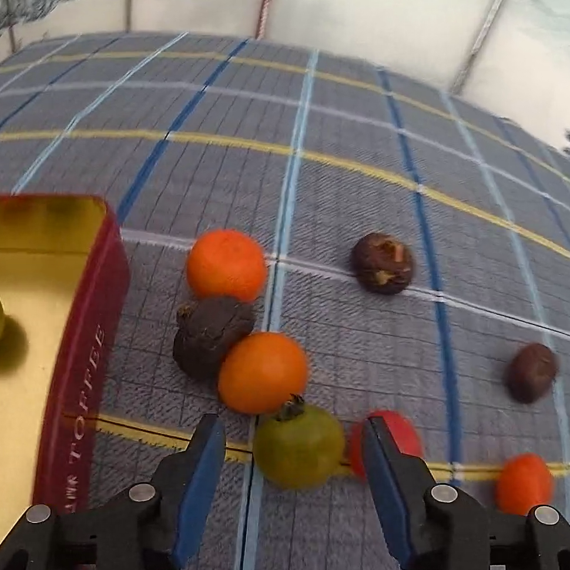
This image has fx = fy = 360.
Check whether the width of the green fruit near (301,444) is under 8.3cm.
Yes.
